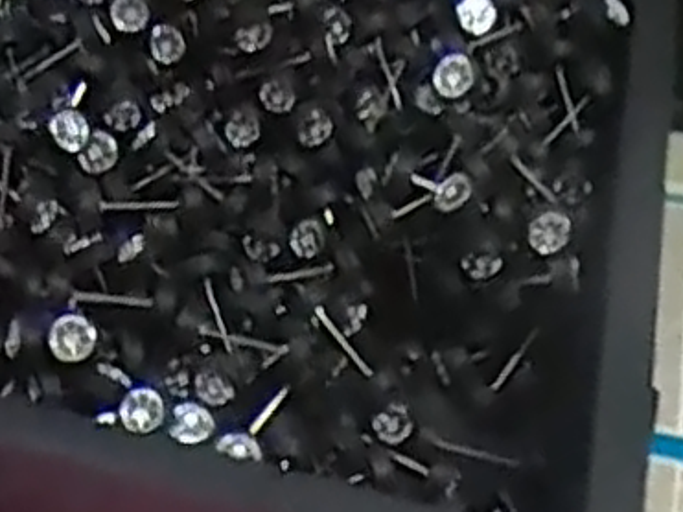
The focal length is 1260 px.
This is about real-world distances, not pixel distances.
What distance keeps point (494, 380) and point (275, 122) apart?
13.8cm

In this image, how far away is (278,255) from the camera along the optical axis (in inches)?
19.94

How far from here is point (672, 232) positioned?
0.625m

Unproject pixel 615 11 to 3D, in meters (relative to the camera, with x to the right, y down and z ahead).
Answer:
(0.119, -0.107, 0.576)

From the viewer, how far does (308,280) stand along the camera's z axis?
0.512m

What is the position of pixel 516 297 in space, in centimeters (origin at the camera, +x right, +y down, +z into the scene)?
(6.6, 1.6, 50.4)

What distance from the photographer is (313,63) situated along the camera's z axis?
53.2cm

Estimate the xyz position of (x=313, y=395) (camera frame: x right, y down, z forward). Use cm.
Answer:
(-1.1, 5.3, 48.5)

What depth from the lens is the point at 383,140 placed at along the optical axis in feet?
1.764

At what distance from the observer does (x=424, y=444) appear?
1.596 feet

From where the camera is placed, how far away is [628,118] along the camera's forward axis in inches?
21.07

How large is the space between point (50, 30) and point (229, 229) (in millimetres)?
112

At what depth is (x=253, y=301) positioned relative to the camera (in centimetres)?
49.4

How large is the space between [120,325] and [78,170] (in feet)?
0.225

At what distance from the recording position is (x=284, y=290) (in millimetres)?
510
